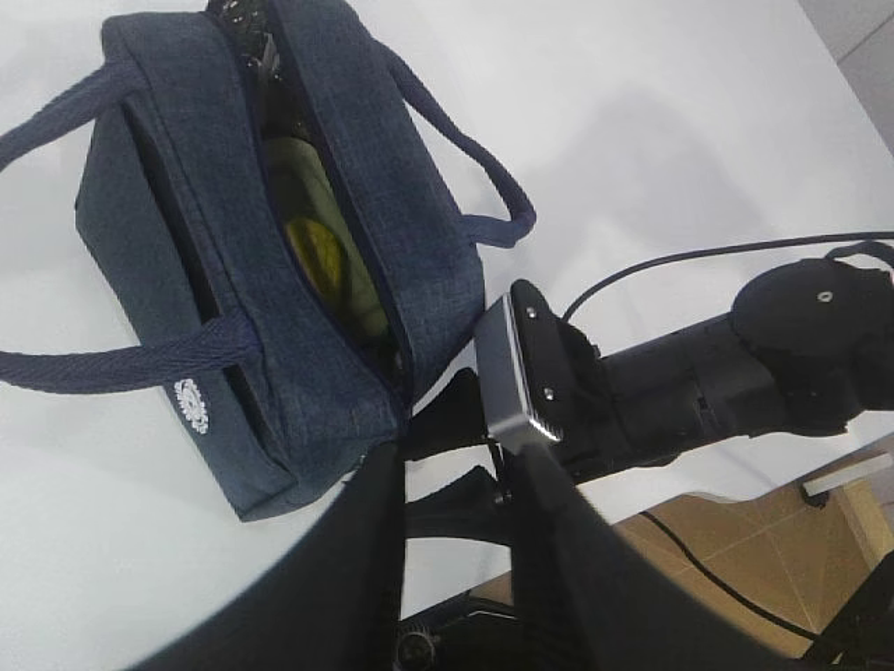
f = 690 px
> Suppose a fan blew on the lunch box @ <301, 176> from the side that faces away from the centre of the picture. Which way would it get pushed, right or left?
right
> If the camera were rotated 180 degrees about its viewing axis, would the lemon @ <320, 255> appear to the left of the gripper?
no
